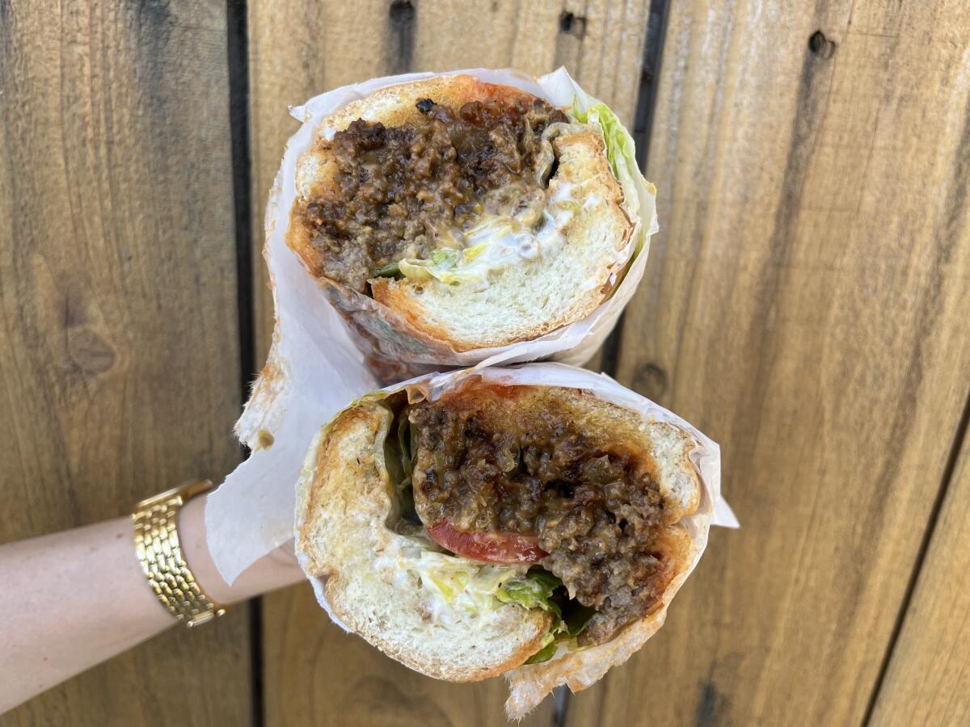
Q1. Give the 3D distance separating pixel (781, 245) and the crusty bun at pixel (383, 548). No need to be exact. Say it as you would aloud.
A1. one hundred sixty-four millimetres

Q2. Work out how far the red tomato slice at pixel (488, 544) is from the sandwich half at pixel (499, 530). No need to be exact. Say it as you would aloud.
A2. four millimetres

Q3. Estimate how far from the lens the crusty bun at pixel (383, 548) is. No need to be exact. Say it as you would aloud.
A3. one hundred eighty-seven millimetres

